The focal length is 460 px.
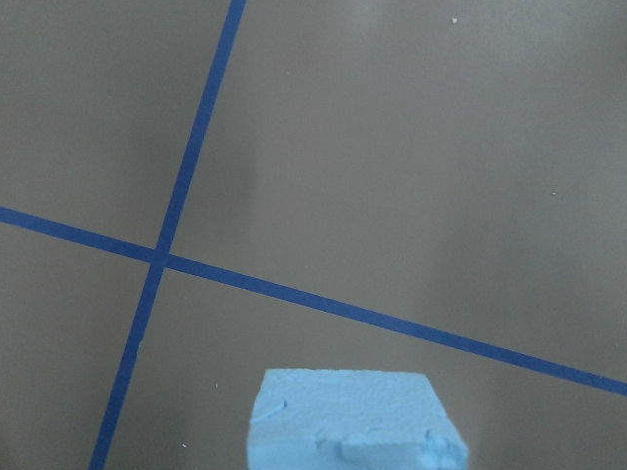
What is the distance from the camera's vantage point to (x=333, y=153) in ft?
1.100

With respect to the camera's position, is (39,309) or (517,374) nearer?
(39,309)

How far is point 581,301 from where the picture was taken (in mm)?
357

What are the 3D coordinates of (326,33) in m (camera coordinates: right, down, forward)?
(0.009, -0.146, 0.333)

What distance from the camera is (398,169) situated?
0.340 m

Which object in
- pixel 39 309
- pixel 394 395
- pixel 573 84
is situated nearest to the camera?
pixel 394 395

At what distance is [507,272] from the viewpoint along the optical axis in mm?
350

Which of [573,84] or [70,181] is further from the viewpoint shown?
[573,84]

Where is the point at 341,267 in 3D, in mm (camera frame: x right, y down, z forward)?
(20, 24, 338)

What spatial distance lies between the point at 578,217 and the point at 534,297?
7.1cm

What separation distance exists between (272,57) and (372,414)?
0.279 meters

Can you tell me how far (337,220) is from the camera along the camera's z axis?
0.337 meters

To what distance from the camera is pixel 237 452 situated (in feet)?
1.093

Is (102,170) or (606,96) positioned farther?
(606,96)

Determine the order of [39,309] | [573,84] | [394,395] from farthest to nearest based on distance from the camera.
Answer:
[573,84] > [39,309] > [394,395]

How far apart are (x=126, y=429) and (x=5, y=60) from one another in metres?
0.269

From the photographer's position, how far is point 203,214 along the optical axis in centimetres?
32.7

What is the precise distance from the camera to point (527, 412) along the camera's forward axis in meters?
0.355

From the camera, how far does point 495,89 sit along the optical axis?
346 mm

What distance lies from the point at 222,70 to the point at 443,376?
278 millimetres

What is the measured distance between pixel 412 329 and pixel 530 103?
0.193 m

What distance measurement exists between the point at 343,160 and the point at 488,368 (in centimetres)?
19.3

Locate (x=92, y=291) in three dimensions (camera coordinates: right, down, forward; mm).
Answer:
(-154, 39, 320)
